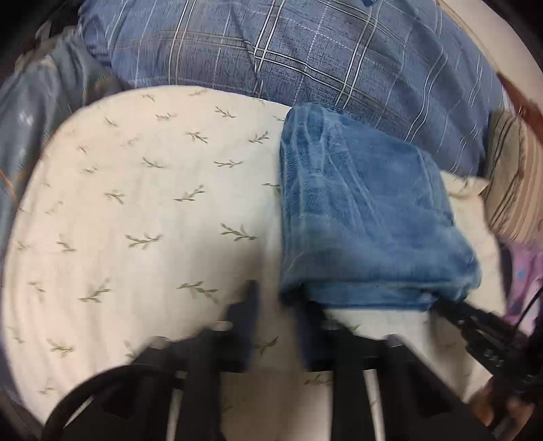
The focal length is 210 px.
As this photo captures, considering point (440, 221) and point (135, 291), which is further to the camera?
point (440, 221)

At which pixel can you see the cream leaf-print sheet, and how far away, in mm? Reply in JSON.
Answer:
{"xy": [143, 209], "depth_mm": 137}

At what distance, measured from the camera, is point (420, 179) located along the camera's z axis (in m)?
0.17

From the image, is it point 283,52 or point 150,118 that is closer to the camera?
point 150,118

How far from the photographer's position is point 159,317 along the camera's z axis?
105mm

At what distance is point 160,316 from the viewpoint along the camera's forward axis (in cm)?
10.5

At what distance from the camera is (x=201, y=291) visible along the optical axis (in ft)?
0.40

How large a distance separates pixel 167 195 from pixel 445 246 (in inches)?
8.87

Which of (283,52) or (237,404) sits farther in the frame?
(283,52)

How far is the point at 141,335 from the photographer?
0.312 feet

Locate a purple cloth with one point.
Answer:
(525,271)

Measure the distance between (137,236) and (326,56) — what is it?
1.157 ft

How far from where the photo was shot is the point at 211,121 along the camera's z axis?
20.2 centimetres

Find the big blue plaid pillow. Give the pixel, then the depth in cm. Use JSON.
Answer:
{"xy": [305, 58], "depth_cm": 24.2}

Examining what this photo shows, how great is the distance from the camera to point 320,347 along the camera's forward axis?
0.07 metres

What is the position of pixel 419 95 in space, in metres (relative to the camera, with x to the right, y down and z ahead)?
(0.274, -0.253, 0.259)

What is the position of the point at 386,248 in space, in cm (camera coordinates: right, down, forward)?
(6.5, 1.0, 10.9)

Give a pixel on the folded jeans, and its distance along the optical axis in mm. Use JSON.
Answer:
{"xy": [366, 216], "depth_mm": 123}

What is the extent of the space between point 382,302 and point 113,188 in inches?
9.53

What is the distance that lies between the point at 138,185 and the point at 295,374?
0.18m

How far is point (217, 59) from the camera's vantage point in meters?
0.24
